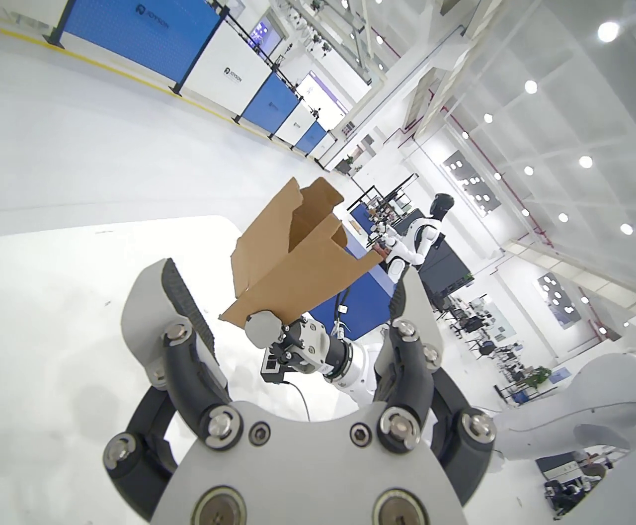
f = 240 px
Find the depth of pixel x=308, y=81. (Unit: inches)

220.2 inches

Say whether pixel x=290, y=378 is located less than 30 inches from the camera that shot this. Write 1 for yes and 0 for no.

1

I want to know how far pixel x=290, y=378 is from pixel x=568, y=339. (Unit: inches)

337.6 inches

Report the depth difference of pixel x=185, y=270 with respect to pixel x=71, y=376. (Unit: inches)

9.0 inches

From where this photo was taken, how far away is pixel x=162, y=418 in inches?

3.0 inches

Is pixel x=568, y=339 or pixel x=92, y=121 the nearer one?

pixel x=92, y=121

